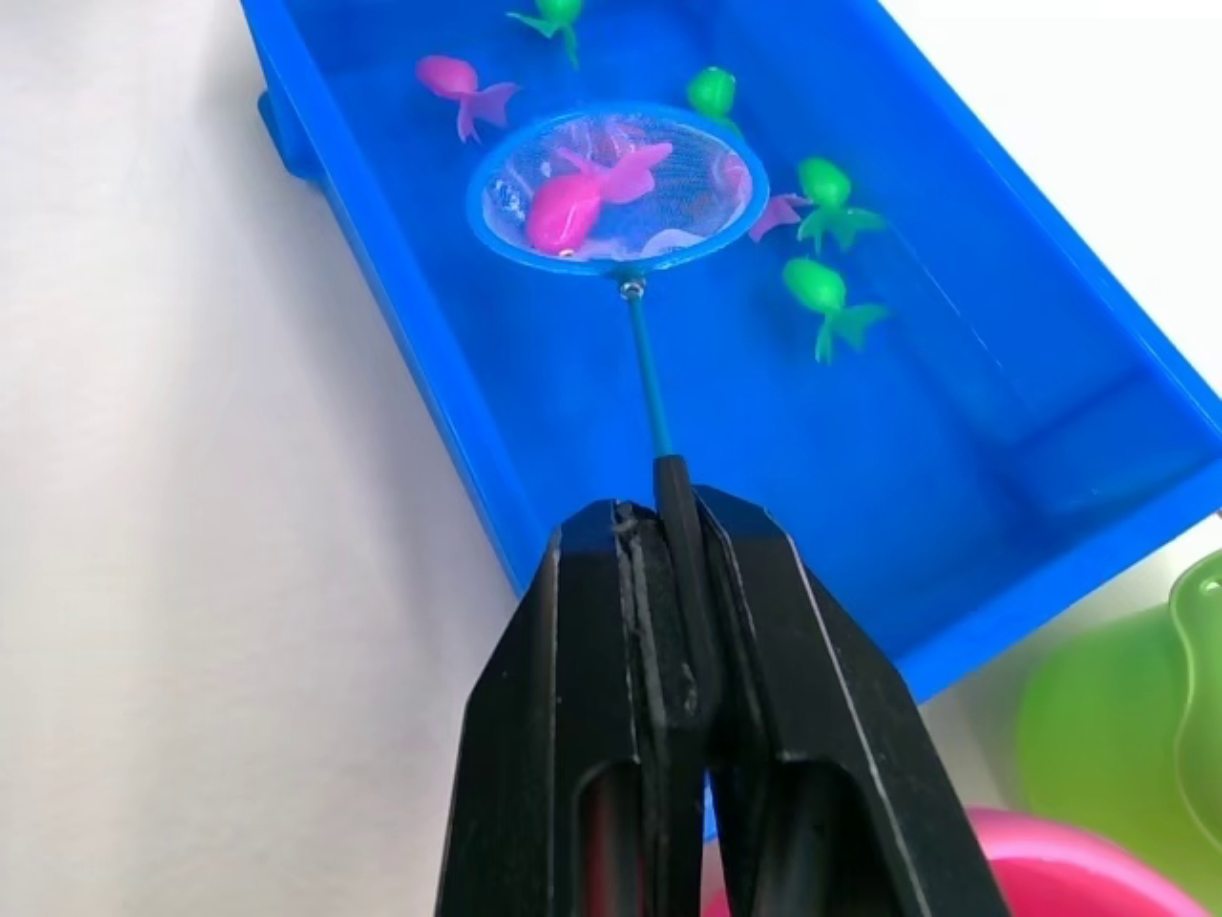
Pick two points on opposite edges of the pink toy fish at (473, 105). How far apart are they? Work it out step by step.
Actual size ≈ 3.4 cm
Opposite edges: (419, 80), (505, 120)
Size in pixels = √((505 - 419)² + (120 - 80)²) = 95 px
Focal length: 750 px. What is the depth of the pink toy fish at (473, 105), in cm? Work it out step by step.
Depth = focal length · actual size / size in pixels = 750 · 3.4 / 95 = 26.8 cm
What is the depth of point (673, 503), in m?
0.082
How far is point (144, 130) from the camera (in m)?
0.268
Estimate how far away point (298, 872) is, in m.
0.190
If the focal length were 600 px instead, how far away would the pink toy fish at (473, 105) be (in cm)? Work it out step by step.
Depth = focal length · actual size / size in pixels = 600 · 3.4 / 95 = 21.5 cm
